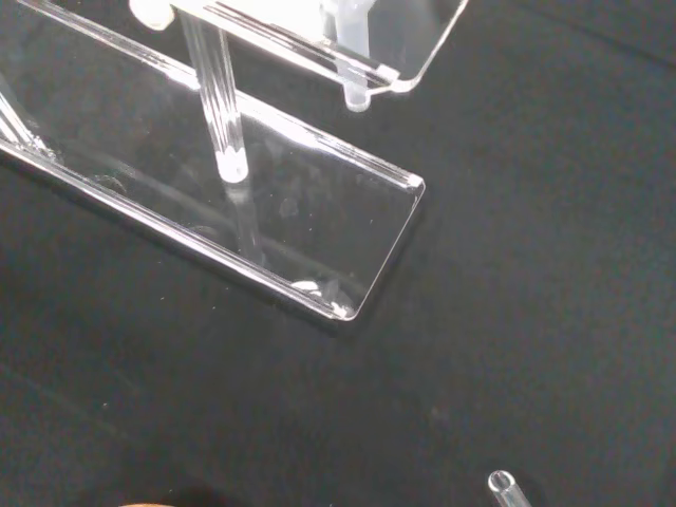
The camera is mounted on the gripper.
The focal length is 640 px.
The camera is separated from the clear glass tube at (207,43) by 26.4 centimeters.
